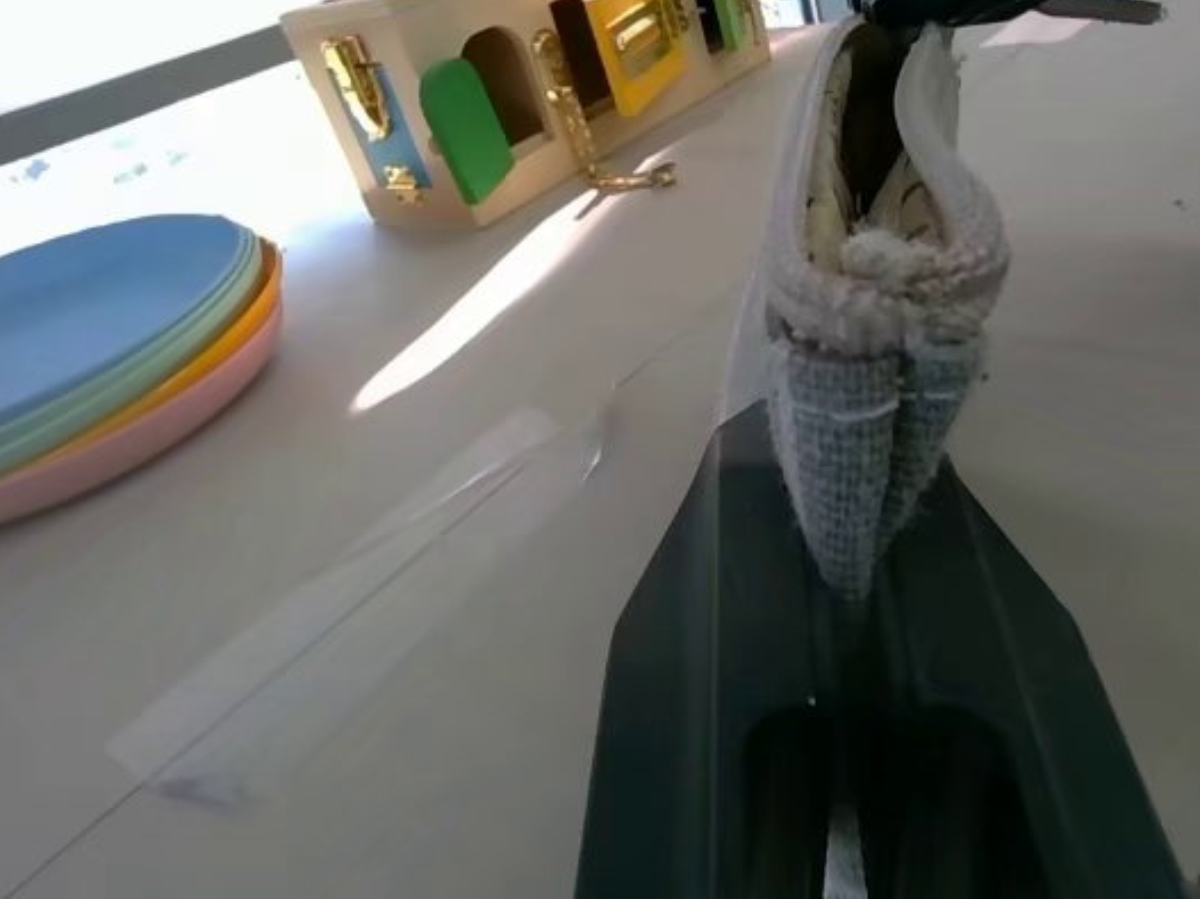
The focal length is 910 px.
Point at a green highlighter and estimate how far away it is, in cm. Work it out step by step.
Pixel: (458, 108)
Edge pixels: (437, 63), (493, 188)
Size in the image = √((493 - 437)² + (188 - 63)²) = 137 px
Physical size ≈ 7.1 cm
Distance from the camera = focal length · physical size / size in the image = 910 · 7.1 / 137 = 47.2 cm
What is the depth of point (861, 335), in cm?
6.1
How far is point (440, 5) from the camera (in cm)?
46.4
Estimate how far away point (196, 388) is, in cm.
35.6
